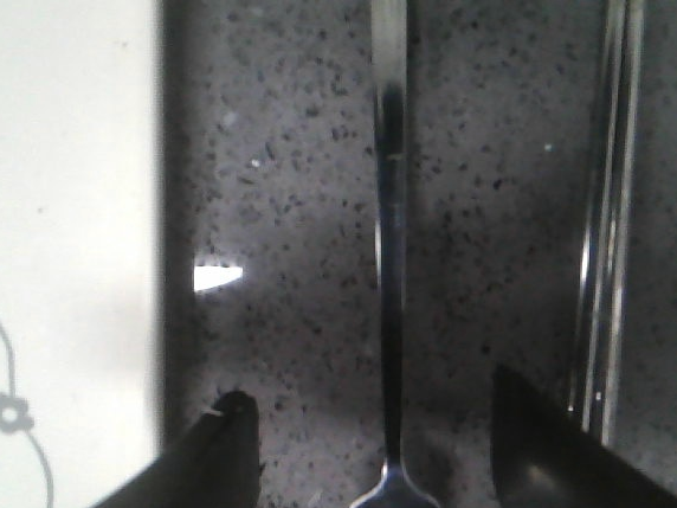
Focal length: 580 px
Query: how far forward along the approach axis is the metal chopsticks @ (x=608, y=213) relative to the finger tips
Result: ~4.3cm.
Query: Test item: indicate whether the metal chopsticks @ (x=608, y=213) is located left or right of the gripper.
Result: Right.
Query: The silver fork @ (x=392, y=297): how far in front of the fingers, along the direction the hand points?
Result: ~3.7cm.
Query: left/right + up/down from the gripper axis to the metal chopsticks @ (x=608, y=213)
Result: 5.6cm to the right and 3.3cm up.
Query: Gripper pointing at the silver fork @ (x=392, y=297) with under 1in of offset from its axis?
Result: Yes.
